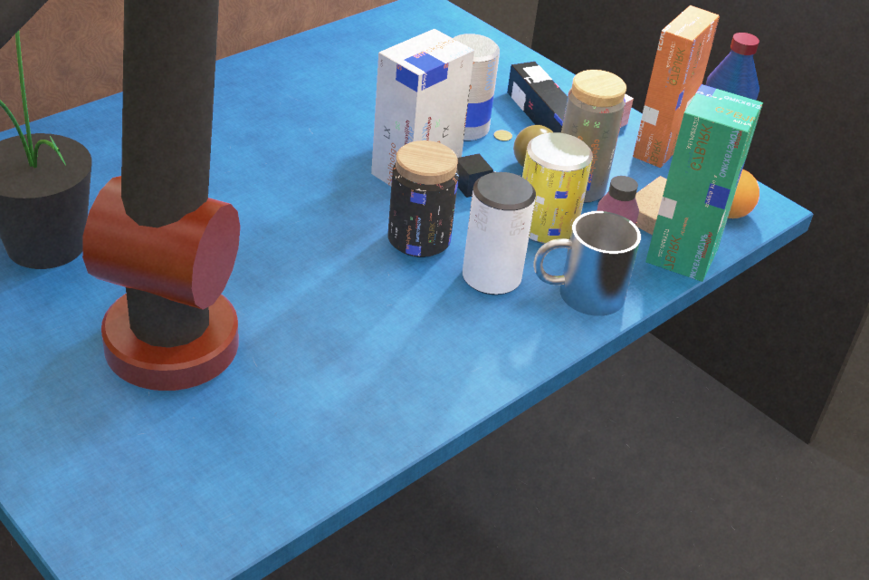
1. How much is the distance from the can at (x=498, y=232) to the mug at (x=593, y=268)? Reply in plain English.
approx 11 centimeters
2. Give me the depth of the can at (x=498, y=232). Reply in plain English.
Estimated at 122 centimeters.
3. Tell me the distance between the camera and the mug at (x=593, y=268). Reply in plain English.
Around 122 centimeters.
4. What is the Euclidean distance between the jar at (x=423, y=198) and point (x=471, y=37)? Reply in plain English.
About 31 centimeters apart.
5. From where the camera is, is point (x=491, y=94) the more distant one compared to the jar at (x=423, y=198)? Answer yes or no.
Yes.
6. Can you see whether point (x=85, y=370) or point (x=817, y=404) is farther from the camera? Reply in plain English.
Point (x=817, y=404) is more distant.
